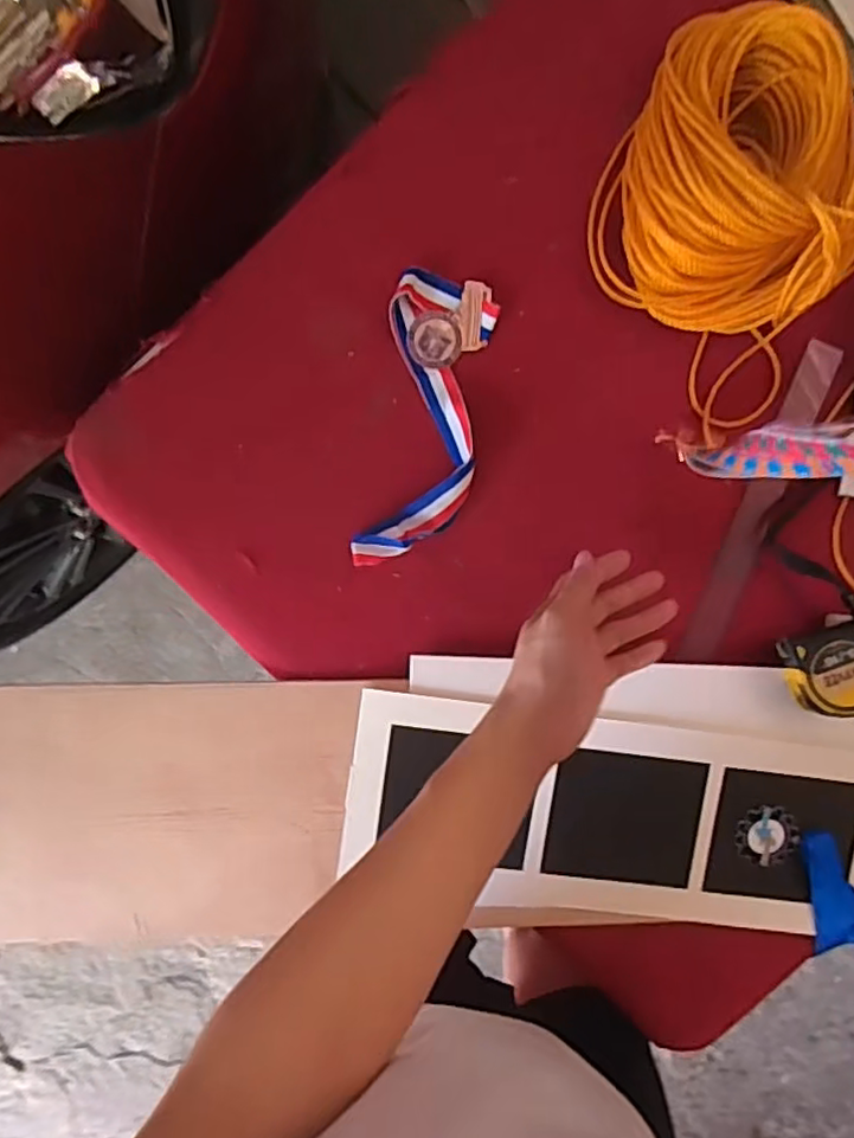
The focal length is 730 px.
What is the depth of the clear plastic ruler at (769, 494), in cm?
55.5
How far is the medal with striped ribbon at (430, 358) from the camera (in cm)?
52.6
